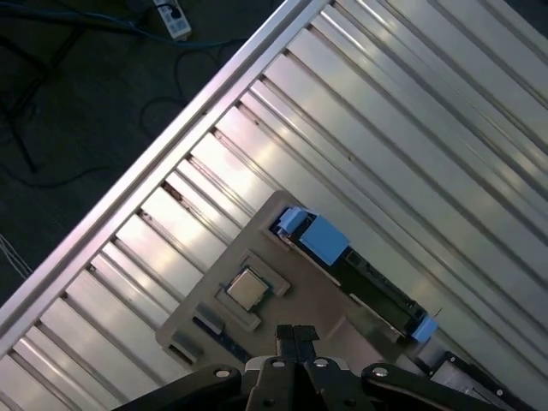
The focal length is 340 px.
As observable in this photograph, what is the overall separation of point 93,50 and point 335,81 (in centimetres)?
117.3

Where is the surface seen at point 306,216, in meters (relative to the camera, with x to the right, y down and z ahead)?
(0.020, 0.003, 0.208)

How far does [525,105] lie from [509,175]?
8.4cm

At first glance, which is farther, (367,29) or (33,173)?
(33,173)

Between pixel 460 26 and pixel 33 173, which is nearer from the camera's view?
pixel 460 26

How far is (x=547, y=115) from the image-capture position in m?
0.385

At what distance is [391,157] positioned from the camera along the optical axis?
0.378m

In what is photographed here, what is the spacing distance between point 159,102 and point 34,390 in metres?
1.048

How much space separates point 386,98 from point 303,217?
9.58 inches

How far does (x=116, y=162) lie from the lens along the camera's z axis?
120.3cm

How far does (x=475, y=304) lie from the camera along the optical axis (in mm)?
375

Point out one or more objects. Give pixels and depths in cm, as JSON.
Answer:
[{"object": "small square processor chip", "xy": [249, 290], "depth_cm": 34.6}, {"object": "disk", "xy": [360, 276], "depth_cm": 21.6}]

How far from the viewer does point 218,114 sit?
1.226 ft

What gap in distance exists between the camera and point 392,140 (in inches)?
14.90

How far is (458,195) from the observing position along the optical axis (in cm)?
37.8

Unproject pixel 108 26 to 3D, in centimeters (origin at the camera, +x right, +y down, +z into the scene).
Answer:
(-55.9, -62.5, 114.1)

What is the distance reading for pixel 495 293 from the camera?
0.376m

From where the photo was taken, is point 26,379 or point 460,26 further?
point 460,26
